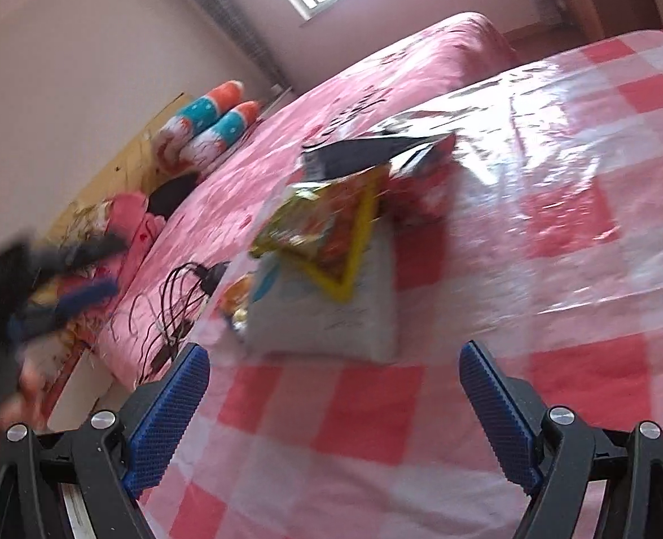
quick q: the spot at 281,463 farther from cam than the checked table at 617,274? yes
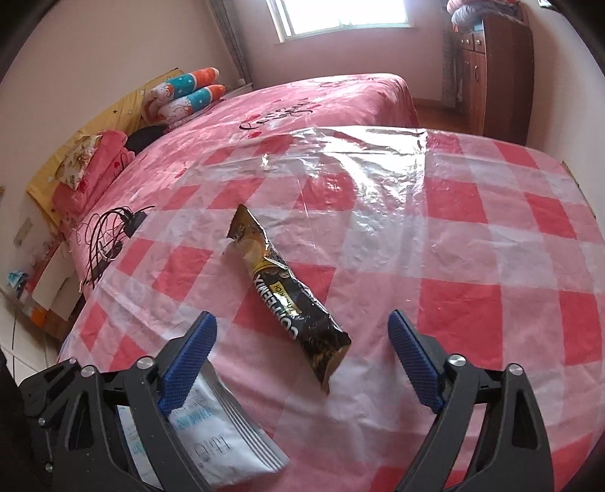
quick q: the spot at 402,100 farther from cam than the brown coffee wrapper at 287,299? yes
